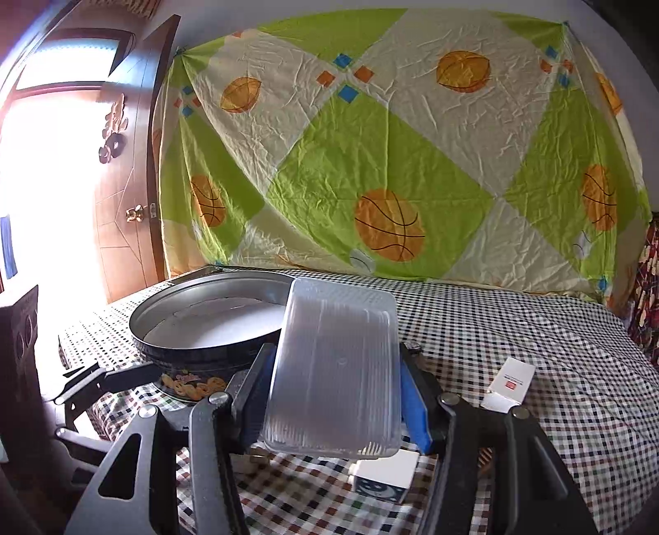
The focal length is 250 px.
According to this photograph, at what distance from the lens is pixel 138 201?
703 millimetres

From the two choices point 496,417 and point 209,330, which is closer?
point 496,417

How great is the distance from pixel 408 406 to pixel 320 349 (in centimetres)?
4.1

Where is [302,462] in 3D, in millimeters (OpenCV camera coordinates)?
(-24, 142, 163)

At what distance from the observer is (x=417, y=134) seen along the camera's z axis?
0.433 metres

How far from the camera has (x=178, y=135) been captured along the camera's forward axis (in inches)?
23.70

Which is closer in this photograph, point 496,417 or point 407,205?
point 496,417

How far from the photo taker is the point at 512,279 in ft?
1.510

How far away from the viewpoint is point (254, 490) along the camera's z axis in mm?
133

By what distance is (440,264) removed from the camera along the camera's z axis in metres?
0.515

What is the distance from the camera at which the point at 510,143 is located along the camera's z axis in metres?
0.368

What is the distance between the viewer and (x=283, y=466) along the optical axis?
15.7 cm

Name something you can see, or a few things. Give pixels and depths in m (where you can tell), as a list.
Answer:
- tin (214, 317): 0.401 m
- white card box (510, 383): 0.195 m
- clear ribbed plastic box (333, 370)

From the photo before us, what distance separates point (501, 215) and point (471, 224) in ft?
0.238

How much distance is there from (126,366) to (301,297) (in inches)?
12.72

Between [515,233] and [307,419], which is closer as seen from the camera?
[307,419]

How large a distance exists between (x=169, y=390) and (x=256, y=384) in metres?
0.217

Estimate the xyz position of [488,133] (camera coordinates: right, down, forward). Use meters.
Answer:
(0.322, -0.310, 0.379)
